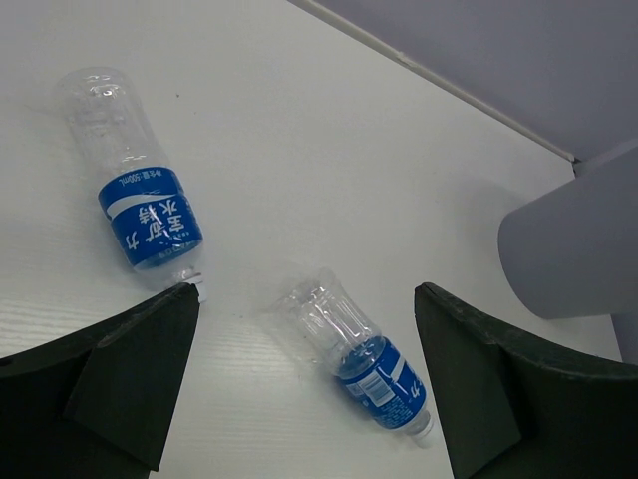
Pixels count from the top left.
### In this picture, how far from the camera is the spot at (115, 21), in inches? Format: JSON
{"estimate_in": 15.4}

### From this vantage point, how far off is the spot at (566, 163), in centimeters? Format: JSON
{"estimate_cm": 85.2}

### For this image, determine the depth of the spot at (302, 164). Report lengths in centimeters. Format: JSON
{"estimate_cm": 46.2}

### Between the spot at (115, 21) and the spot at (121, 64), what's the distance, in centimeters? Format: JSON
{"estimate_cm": 5.1}

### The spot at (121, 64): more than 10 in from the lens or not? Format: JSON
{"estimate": true}

